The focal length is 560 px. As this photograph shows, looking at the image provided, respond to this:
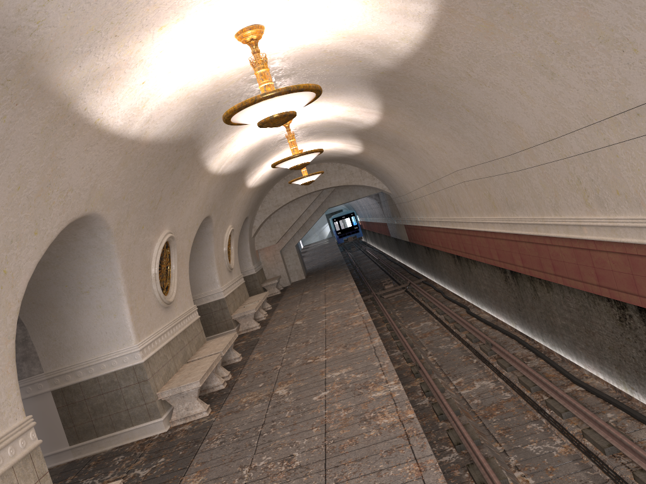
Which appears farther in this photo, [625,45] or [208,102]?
[208,102]

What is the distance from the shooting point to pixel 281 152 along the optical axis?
14.0 meters

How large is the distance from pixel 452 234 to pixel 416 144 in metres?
3.01

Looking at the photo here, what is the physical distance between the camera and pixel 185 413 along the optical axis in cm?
756

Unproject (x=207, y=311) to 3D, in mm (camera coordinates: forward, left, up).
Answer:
(13405, 2774, -1655)

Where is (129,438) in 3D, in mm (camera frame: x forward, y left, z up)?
(7440, 2571, -2622)

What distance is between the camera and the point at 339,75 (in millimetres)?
7659

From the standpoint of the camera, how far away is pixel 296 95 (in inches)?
202

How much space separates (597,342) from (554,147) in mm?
2735

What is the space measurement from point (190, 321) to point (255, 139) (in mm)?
3624

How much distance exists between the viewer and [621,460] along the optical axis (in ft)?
17.7

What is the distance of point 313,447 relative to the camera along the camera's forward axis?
5370 millimetres

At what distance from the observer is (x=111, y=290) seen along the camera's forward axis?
7253mm

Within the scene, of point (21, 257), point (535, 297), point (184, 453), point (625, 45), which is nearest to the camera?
point (625, 45)

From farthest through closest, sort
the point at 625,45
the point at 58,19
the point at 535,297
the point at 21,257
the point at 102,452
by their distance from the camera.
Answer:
1. the point at 535,297
2. the point at 102,452
3. the point at 21,257
4. the point at 625,45
5. the point at 58,19

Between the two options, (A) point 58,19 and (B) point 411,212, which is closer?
(A) point 58,19

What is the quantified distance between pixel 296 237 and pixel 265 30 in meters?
17.0

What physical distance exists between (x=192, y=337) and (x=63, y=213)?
4.98 metres

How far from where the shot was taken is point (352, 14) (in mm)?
5366

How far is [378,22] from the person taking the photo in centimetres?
552

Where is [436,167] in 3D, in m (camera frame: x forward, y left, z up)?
(11.26, -2.29, 1.50)

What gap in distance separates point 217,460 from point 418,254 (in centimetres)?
1518

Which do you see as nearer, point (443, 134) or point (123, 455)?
point (123, 455)
